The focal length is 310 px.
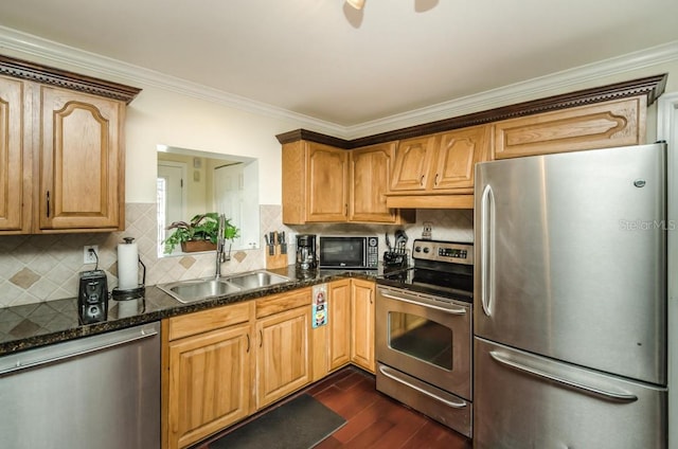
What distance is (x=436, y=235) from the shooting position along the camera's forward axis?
2.84 meters

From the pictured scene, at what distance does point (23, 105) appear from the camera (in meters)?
1.51

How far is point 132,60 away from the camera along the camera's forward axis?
1978 mm

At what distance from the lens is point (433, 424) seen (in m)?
2.13

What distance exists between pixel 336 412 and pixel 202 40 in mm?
2584

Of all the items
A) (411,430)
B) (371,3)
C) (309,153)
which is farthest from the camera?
(309,153)

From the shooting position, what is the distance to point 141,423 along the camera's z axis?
1.61m

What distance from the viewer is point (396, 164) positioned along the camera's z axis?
8.82 feet

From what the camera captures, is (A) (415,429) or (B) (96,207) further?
(A) (415,429)

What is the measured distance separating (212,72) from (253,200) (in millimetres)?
1124

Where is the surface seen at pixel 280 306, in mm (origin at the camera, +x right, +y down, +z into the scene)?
(-427, 596, 2225)

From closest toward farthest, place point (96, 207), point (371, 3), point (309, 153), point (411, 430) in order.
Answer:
point (371, 3)
point (96, 207)
point (411, 430)
point (309, 153)

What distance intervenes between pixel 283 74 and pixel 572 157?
183cm

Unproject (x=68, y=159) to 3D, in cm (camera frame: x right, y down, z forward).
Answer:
(-144, -35, 163)

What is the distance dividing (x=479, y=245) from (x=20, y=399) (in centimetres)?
234

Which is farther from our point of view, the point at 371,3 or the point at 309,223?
the point at 309,223

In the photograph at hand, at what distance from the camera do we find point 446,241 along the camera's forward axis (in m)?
2.73

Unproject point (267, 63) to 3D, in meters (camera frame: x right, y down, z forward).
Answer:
(-0.47, -1.06, 2.01)

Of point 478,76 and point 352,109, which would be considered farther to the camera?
point 352,109

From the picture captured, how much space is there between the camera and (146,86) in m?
2.14

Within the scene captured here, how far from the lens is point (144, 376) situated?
5.28 feet

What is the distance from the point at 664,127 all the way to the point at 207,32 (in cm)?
266

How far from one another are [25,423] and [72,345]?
0.33 meters
